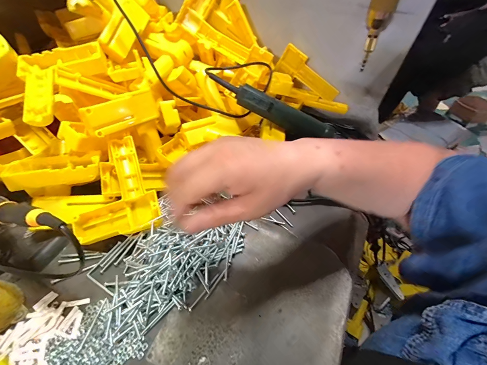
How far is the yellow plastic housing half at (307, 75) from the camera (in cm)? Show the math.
Edges: (281, 56), (339, 92)
True size: about 14.8 cm
Size in pixels = sqrt((339 - 281)^2 + (92 - 56)^2) = 68 px
Focal length: about 230 px
Distance = focal length * true size / size in pixels = 230 * 14.8 / 68 = 50.1 cm
